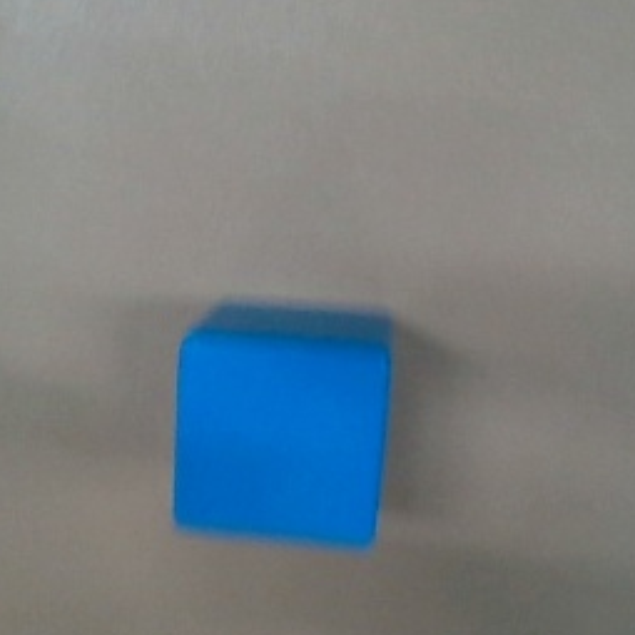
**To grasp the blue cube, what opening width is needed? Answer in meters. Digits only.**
0.051

